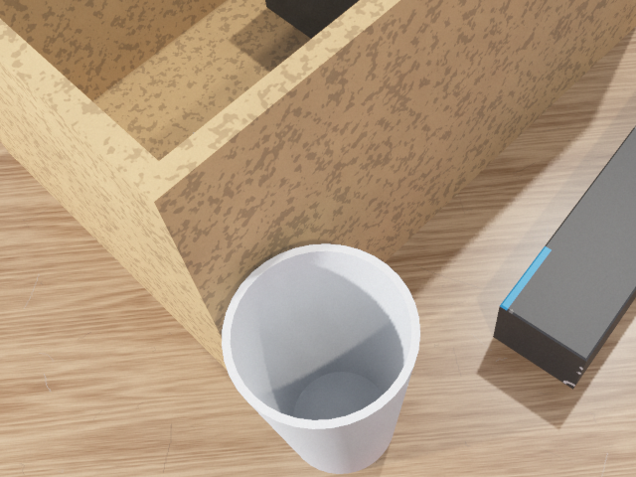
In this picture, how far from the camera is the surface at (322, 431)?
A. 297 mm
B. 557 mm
A.
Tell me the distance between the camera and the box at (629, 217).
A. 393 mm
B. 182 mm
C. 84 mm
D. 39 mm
A.
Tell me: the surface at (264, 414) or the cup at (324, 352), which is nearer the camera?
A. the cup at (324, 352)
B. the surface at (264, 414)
B.
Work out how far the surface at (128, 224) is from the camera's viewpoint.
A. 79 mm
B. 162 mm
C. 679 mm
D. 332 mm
D.
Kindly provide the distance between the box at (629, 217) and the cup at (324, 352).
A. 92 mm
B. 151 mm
B.
